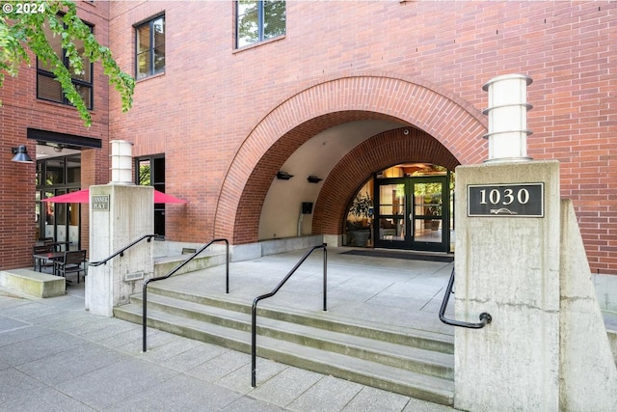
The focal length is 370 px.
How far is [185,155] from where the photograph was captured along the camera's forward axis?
29.3 ft

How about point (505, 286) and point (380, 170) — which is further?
point (380, 170)

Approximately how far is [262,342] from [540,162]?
3.39 metres

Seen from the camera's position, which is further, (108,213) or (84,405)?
(108,213)

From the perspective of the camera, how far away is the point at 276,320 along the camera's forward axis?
15.5 ft

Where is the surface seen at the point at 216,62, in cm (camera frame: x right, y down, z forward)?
(-211, -329, 844)

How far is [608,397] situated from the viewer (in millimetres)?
2855

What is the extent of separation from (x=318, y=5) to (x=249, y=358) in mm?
6272

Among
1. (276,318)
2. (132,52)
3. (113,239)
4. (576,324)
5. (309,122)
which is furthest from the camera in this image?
(132,52)

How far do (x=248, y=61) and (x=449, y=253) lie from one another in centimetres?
699

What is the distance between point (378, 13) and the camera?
635 centimetres

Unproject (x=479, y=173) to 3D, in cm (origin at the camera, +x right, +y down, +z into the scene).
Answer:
(145, -28, 313)

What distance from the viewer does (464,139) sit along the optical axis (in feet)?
18.1

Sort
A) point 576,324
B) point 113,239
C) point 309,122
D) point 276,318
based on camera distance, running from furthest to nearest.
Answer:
point 309,122
point 113,239
point 276,318
point 576,324

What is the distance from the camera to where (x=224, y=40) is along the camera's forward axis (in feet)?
27.2

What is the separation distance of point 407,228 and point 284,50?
5.99m

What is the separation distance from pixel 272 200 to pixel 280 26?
4167 mm

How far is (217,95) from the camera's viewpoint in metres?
8.41

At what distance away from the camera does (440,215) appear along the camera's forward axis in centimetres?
1020

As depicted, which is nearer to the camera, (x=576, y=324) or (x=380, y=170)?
(x=576, y=324)

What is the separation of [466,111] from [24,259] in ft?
33.1

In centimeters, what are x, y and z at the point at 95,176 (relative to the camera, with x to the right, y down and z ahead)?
(-597, -84, 1036)

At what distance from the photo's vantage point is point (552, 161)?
2818 millimetres
